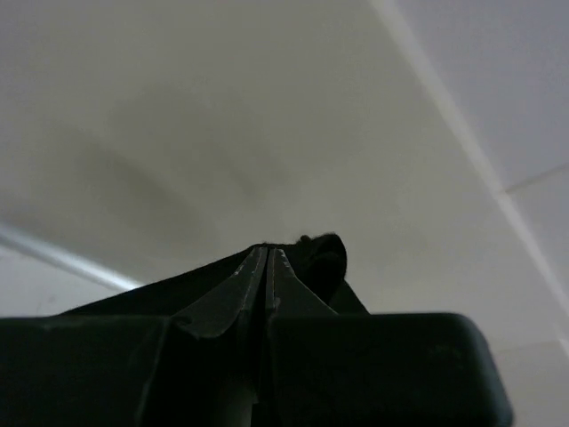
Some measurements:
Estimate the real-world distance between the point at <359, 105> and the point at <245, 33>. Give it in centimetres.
12.1 cm
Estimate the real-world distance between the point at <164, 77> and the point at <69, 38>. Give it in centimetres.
7.8 cm
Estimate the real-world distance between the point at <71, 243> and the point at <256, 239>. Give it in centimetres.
28.3 cm
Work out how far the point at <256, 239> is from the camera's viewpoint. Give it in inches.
19.5 in
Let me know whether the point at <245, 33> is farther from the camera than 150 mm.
Yes
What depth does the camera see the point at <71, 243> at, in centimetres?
52.0 cm
